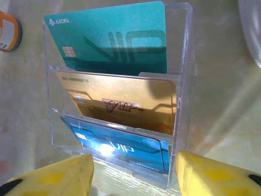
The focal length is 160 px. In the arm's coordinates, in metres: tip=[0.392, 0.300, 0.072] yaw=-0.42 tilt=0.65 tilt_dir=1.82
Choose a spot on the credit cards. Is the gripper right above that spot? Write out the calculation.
Credit cards: pixel (114, 40)
Going straight down, the gripper lands at: (146, 151)
Gap right in the image ≈ -0.011 m
Gap up in the image ≈ 0.073 m
Image right, in the arm's axes = (cos(yaw), sin(yaw)) = (cos(-0.42), sin(-0.42)) = (0.913, -0.408)
Image up, in the arm's axes = (-sin(yaw), cos(yaw)) = (0.408, 0.913)
Move = gap right · image right + gap up · image up = -0.011 · (0.913, -0.408) + 0.073 · (0.408, 0.913) = (0.020, 0.071) m
Goal = tip + move = (0.392, 0.300) + (0.020, 0.071) = (0.412, 0.371) m
Length of the move = √(0.020² + 0.071²) = 0.074 m
Lined up (within 0.02 m)? 0.074 ≥ 0.02, so no
